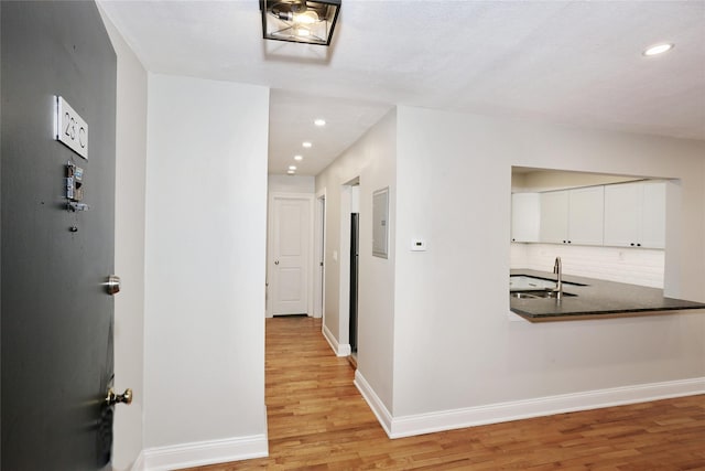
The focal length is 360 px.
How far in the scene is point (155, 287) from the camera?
87.6 inches

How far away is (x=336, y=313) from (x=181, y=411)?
2450 mm

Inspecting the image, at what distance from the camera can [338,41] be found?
5.85ft

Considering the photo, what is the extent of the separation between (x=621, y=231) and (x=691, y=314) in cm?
122

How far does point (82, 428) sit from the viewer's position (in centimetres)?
85

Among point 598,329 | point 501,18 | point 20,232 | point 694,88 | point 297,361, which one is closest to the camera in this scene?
point 20,232

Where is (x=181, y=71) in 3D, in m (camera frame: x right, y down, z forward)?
(-1.03, -0.98, 2.16)

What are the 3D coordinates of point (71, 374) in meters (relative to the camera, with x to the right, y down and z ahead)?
(-0.61, 0.30, 0.78)

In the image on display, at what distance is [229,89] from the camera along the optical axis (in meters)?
2.31

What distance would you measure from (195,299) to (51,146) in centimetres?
177

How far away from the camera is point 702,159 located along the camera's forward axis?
3.45 meters

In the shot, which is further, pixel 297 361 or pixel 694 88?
pixel 297 361

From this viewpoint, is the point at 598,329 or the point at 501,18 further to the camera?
the point at 598,329

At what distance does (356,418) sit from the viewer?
2893 millimetres

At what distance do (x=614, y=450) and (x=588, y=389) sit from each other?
67 centimetres

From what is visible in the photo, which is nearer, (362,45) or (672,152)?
(362,45)

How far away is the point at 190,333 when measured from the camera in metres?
2.29

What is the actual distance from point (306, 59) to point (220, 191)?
3.14 ft

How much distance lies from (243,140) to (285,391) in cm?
230

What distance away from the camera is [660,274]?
409 cm

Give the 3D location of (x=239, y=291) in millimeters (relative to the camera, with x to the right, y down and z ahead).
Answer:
(-735, 366, 2352)

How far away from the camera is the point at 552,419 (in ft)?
9.59

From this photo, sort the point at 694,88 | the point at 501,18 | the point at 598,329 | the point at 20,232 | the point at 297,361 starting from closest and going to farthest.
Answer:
1. the point at 20,232
2. the point at 501,18
3. the point at 694,88
4. the point at 598,329
5. the point at 297,361
